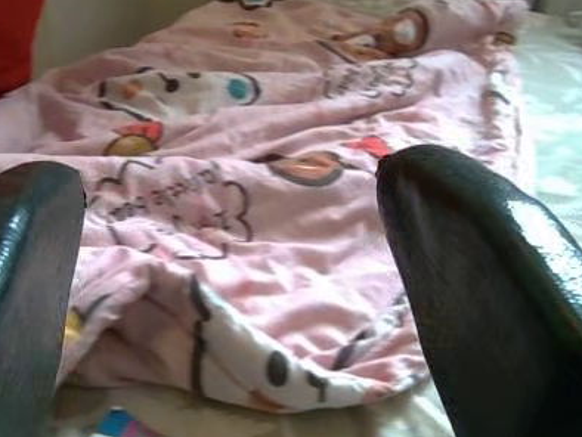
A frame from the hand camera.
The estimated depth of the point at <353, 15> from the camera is 1.14 metres.
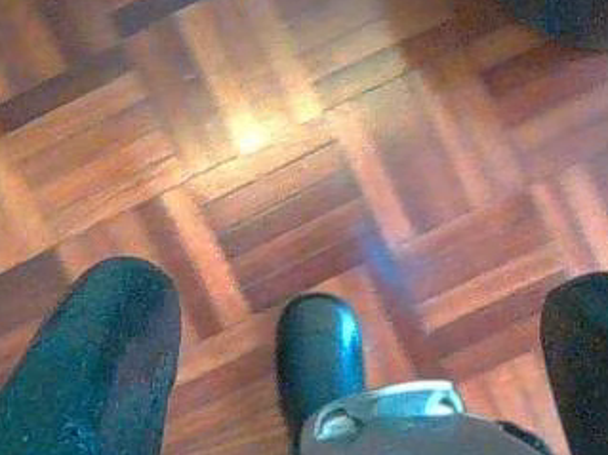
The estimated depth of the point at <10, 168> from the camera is 0.64 metres.
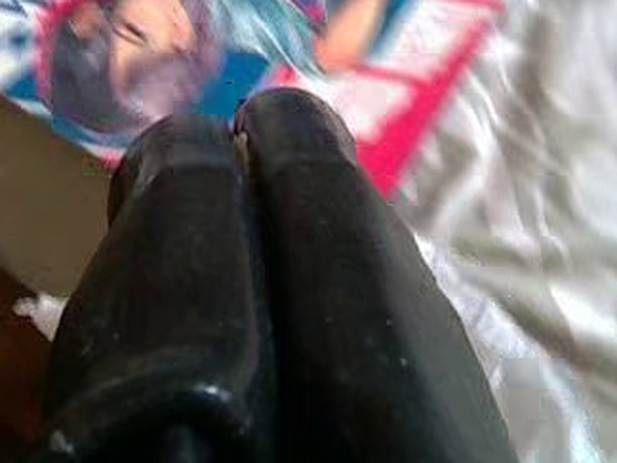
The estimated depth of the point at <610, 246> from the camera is 0.27 metres.
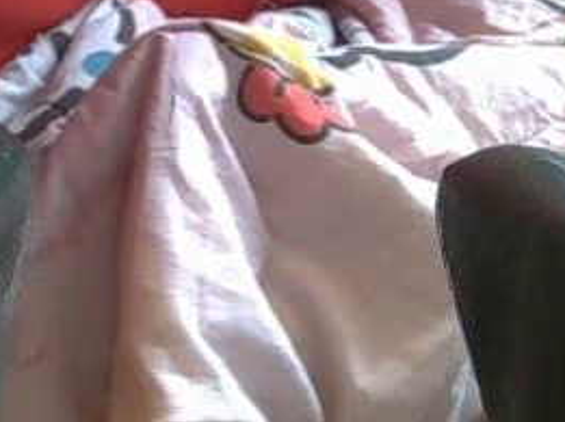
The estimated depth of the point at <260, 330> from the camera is 0.35 metres.
